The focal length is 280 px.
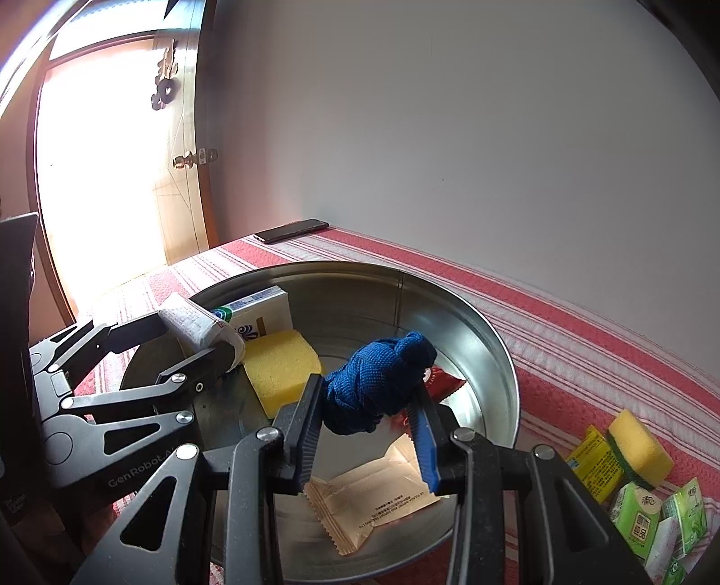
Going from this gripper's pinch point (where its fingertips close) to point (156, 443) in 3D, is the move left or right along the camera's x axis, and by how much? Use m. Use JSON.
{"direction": "left", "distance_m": 0.069}

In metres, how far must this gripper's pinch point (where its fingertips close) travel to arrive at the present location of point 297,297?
0.174

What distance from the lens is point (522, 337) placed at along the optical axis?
10.37 inches

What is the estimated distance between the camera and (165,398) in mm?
88

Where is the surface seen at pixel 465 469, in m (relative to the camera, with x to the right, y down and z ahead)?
(0.028, 0.044, 0.065)

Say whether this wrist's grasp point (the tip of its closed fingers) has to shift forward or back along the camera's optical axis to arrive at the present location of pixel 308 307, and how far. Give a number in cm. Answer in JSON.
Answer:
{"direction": "forward", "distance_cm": 15.2}

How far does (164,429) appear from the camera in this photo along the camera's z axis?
0.233ft

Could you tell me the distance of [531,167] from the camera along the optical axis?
31.5 cm

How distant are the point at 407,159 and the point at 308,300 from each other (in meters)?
0.289

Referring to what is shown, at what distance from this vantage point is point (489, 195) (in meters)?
0.367

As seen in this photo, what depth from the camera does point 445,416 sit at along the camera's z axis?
0.087m

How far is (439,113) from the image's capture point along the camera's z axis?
0.333 m

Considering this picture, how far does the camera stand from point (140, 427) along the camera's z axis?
0.070m

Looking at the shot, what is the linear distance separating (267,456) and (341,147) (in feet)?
1.682

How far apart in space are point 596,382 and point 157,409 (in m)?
0.334

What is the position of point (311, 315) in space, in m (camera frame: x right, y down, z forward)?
(-0.053, 0.003, 0.279)

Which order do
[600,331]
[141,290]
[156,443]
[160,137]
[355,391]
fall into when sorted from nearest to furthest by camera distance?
1. [156,443]
2. [355,391]
3. [600,331]
4. [141,290]
5. [160,137]

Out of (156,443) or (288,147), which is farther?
(288,147)

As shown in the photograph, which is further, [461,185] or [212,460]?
[461,185]

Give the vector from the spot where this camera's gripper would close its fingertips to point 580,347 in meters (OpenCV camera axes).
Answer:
(0.247, 0.004, 0.116)

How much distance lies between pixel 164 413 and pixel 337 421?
74 mm

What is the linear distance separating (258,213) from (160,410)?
76.9 centimetres

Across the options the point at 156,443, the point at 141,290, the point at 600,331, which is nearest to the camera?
the point at 156,443

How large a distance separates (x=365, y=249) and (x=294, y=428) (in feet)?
1.391

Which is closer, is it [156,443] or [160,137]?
[156,443]

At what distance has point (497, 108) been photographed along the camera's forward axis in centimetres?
29.0

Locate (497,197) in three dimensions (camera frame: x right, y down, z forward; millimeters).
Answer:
(204, -175, 363)
